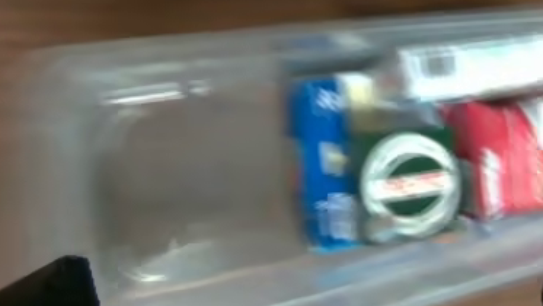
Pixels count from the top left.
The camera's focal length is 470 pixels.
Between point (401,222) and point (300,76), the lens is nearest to point (401,222).
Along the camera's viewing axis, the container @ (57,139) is 28 cm out.
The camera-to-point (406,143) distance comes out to 26 cm.
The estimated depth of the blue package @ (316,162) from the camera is 27 cm.
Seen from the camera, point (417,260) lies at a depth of 32 cm.
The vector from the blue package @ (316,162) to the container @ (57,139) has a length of 15 cm.
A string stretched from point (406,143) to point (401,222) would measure 4 cm.
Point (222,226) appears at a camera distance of 29 cm.
